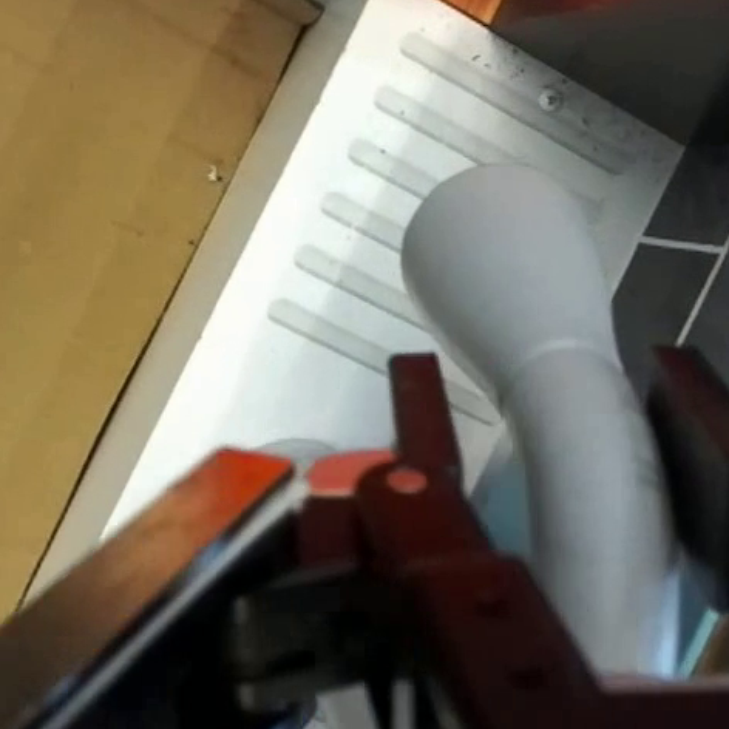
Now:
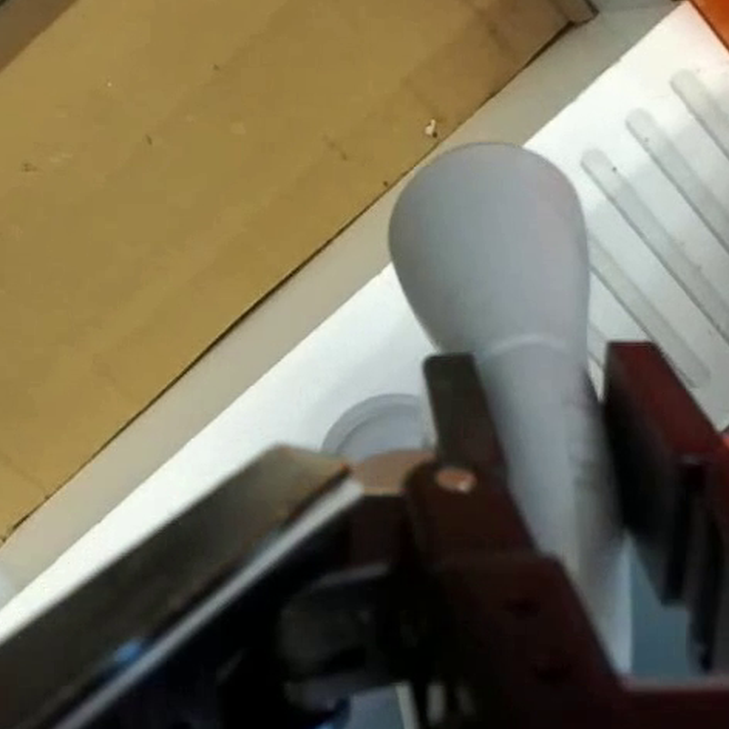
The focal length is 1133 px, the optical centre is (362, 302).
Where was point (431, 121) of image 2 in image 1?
[210, 167]
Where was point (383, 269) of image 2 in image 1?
[203, 330]
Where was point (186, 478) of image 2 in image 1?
hidden
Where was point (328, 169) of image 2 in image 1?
[128, 252]
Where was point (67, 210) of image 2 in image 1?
out of view
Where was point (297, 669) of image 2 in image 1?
on the gripper
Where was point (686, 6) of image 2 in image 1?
out of view
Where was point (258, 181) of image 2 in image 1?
[64, 290]
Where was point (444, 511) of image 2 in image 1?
on the gripper
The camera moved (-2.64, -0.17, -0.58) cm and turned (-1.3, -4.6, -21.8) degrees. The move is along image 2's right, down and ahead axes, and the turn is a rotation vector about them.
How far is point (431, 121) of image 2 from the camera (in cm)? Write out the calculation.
In image 1: (210, 167)
Lens distortion: small
Without the rotation = (210, 167) rotated by (1.3, 4.6, 21.8) degrees = (365, 113)
Disparity in x = 365 - 431 = -66 px
Pixels from centre = 365 - 362 = 3 px
Depth = (focal length * move right - pixels from centre * move ahead) / disparity = (1133 * (-2.64) - 3 * (-0.58)) / (-66) = (-2991.12 - (-1.74)) / (-66) = -2989.38 / (-66) = 45.3 cm
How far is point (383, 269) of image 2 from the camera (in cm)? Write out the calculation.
In image 1: (203, 330)
Lens distortion: small
Without the rotation = (203, 330) rotated by (1.3, 4.6, 21.8) degrees = (299, 261)
Disparity in x = 299 - 383 = -84 px
Pixels from centre = 299 - 362 = -63 px
Depth = (focal length * move right - pixels from centre * move ahead) / disparity = (1133 * (-2.64) - (-63) * (-0.58)) / (-84) = (-2991.12 - 36.54) / (-84) = -3027.66 / (-84) = 36.0 cm
